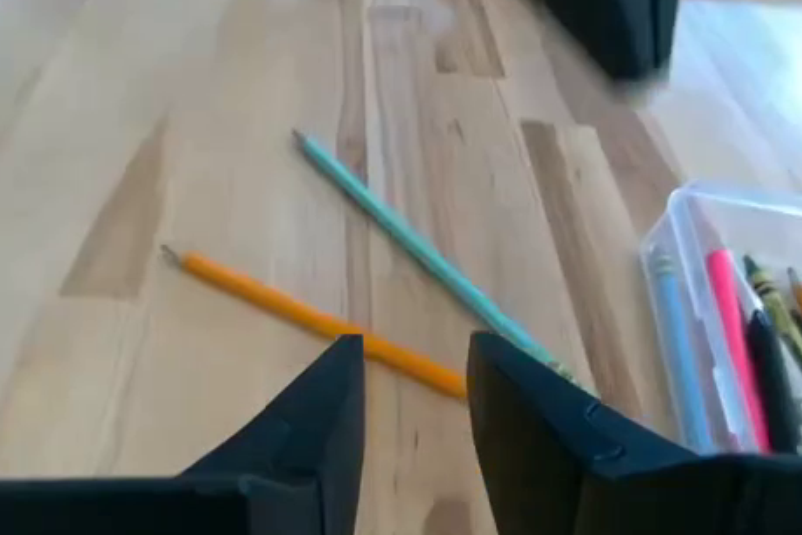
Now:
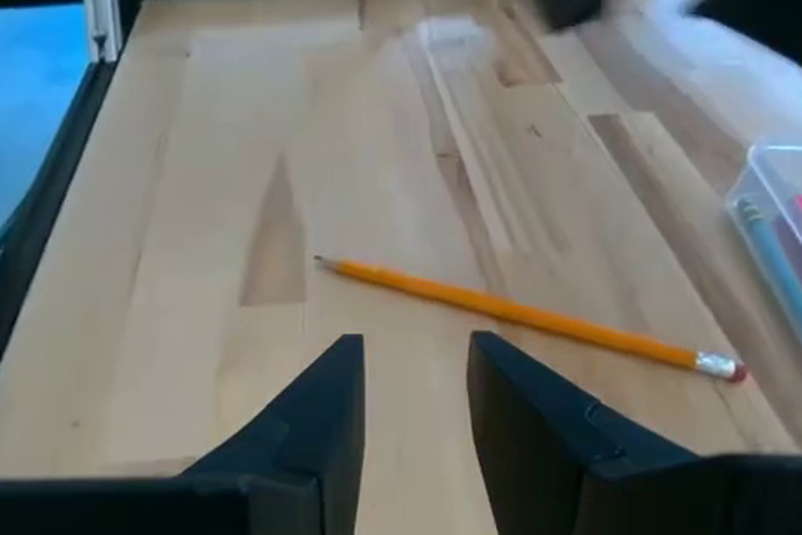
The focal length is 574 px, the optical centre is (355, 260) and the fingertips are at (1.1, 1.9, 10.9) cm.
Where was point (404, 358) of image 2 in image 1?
[233, 376]
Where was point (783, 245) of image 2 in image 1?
[685, 306]
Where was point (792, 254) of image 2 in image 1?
[690, 318]
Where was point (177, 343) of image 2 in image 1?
out of view
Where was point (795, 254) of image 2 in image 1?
[693, 319]
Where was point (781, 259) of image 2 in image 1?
[680, 321]
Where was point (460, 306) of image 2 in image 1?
[313, 327]
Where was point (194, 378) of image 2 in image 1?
out of view
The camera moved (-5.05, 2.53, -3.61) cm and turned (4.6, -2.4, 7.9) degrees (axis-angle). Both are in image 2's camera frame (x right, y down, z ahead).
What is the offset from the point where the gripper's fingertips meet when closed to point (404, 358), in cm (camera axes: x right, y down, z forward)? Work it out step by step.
In image 1: (233, 376)
Lens distortion: small
With the camera's turn undone = (233, 376) rotated by (-4.6, 2.4, -7.9) degrees = (276, 438)
Disparity in x = 276 - 404 = -128 px
Pixels from centre = 276 - 355 = -79 px
Depth = (focal length · move right - pixels from centre · move ahead) / disparity = (574 · (-5.05) - (-79) · (-3.61)) / (-128) = (-2898.7 - 285.19) / (-128) = -3183.89 / (-128) = 24.9 cm
Right of the camera = (x - centre x) · depth / focal length = (404 - 355) · 24.9 / 574 = 2.1 cm
Down from the camera = (y - centre y) · depth / focal length = (358 - 260) · 24.9 / 574 = 4.3 cm
Offset = (right, down, depth) - fingertips = (2.1, 4.3, 24.9) - (1.1, 1.9, 10.9) = (1.0, 2.4, 14.0) cm
Would closing now pinch that exact spot? no
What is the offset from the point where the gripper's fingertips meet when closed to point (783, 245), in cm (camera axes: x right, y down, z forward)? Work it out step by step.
In image 1: (685, 306)
Lens distortion: small
With the camera's turn undone = (685, 306) rotated by (-4.6, 2.4, -7.9) degrees = (727, 305)
Disparity in y = 305 - 245 = 60 px
Pixels from centre = 305 - 260 = 45 px
Depth = (focal length · move down - pixels from centre · move ahead) / disparity = (574 · 2.53 - 45 · (-3.61)) / 60 = (1452.22 - (-162.45)) / 60 = 1614.67 / 60 = 26.9 cm
Right of the camera ≈ 20.4 cm
Down from the camera ≈ -0.7 cm
Offset = (right, down, depth) - fingertips = (20.4, -0.7, 26.9) - (1.1, 1.9, 10.9) = (19.3, -2.6, 16.0) cm
Would closing now pinch that exact spot? no
